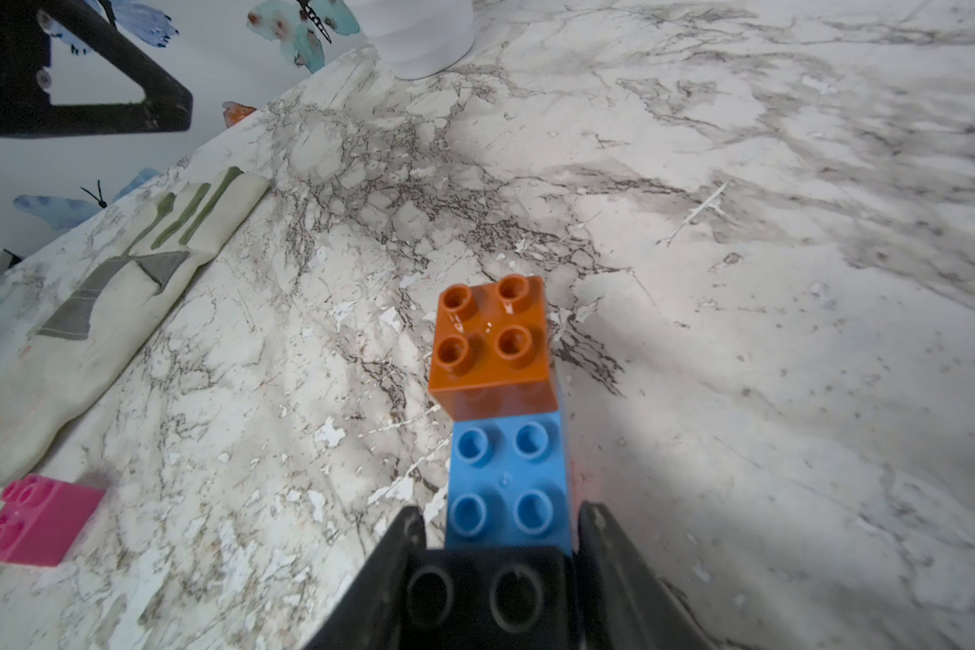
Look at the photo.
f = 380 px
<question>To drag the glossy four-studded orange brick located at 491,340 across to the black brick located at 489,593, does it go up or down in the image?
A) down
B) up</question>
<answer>A)</answer>
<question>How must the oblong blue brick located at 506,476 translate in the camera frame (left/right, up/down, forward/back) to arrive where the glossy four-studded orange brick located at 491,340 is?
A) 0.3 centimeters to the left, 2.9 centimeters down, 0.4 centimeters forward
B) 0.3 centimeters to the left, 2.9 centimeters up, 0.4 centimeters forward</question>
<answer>B)</answer>
